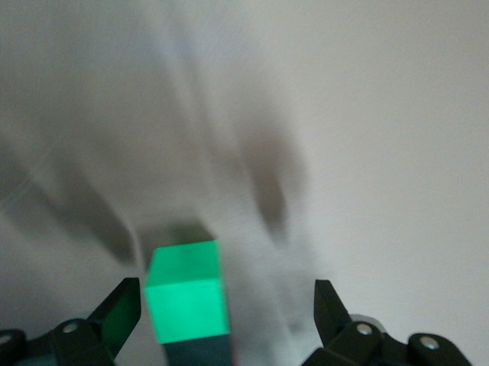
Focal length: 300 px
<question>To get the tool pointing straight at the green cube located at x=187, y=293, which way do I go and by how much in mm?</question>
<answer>16mm left, 17mm up</answer>
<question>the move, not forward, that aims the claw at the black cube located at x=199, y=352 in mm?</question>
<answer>13mm left, 19mm down</answer>
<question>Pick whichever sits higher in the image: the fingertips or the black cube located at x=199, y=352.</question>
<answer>the fingertips</answer>
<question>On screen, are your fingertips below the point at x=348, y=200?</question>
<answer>yes</answer>
